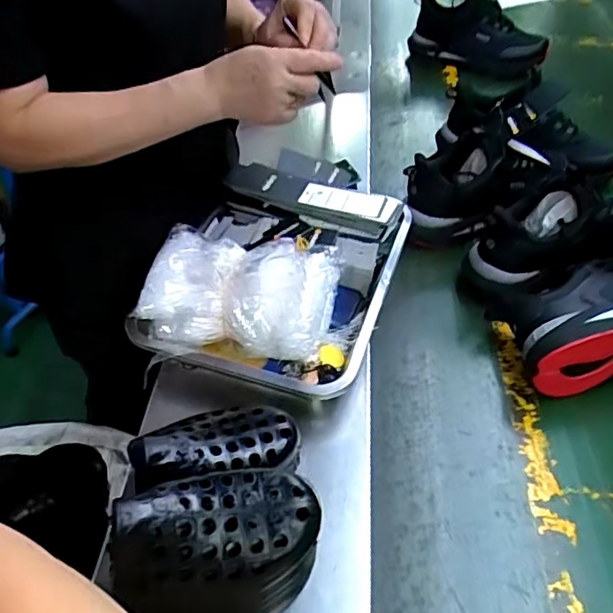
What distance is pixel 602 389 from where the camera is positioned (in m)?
0.689

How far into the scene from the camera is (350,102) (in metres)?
1.185

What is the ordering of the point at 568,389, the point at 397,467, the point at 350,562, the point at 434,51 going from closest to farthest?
the point at 350,562 < the point at 397,467 < the point at 568,389 < the point at 434,51

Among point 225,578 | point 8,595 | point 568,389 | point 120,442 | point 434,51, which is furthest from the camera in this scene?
point 434,51

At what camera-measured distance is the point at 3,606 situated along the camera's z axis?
23.9cm

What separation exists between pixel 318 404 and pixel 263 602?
0.246 metres

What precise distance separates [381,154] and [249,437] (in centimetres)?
65.0

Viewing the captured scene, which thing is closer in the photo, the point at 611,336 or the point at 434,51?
the point at 611,336

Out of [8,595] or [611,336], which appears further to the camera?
[611,336]

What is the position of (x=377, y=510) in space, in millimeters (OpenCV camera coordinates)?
(68, 196, 561)

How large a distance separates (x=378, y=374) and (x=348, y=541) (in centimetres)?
20.9

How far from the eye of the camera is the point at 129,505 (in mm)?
383

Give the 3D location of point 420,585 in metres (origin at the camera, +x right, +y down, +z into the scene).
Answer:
(0.101, 0.247, 0.519)

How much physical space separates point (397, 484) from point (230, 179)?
1.435 ft

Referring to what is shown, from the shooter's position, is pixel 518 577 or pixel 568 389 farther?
pixel 568 389

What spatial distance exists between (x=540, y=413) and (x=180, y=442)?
399 mm

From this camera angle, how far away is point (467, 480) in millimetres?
596

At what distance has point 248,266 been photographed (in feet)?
2.012

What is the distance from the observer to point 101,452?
875 millimetres

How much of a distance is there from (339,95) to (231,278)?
68.8 cm

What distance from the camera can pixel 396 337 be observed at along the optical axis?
2.421ft

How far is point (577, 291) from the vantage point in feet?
2.154

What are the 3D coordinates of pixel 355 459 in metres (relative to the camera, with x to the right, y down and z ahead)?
(0.050, 0.155, 0.593)
